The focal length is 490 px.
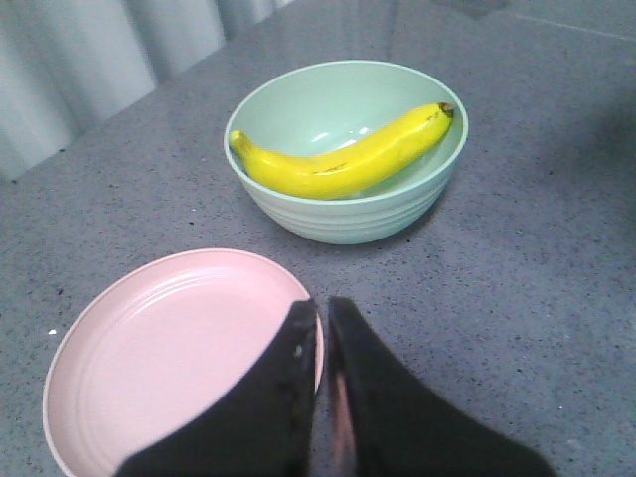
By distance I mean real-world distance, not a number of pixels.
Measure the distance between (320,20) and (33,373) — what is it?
23.59 inches

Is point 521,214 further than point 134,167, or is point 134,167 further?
point 134,167

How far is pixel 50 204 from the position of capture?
50.5 centimetres

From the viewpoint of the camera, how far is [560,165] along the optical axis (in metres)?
0.484

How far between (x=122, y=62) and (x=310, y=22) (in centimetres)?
28.4

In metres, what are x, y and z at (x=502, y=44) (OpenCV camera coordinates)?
(0.242, -0.230, 0.652)

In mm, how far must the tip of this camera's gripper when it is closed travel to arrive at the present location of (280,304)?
271

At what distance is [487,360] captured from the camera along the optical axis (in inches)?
13.83

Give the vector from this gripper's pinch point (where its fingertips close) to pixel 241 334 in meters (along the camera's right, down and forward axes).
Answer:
(-0.058, 0.056, 0.260)

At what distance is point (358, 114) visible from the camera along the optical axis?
49.3 centimetres

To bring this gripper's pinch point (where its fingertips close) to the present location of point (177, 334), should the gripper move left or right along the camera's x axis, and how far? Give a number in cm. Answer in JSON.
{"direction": "left", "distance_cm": 10.9}

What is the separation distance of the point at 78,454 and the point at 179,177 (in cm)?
28.3

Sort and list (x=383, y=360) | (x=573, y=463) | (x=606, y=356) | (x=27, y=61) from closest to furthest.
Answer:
(x=383, y=360) < (x=573, y=463) < (x=606, y=356) < (x=27, y=61)

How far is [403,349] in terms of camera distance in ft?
1.189

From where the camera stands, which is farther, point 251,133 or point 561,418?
point 251,133

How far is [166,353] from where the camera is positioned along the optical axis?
0.370 metres

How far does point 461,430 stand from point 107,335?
1.224 ft

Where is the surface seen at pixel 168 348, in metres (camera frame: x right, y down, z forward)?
(-0.114, 0.098, 0.373)

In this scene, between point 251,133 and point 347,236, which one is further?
point 251,133

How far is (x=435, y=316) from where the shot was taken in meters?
0.379

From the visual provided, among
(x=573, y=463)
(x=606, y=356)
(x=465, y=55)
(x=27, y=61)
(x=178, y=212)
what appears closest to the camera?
(x=573, y=463)

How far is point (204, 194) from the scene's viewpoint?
496 millimetres

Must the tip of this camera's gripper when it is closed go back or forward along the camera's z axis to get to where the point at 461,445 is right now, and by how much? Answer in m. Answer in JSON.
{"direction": "back", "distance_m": 0.059}

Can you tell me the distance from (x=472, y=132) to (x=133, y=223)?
0.363 metres

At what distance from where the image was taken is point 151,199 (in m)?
0.497

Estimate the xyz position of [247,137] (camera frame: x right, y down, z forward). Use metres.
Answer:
(-0.063, -0.072, 0.435)

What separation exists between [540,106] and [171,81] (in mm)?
459
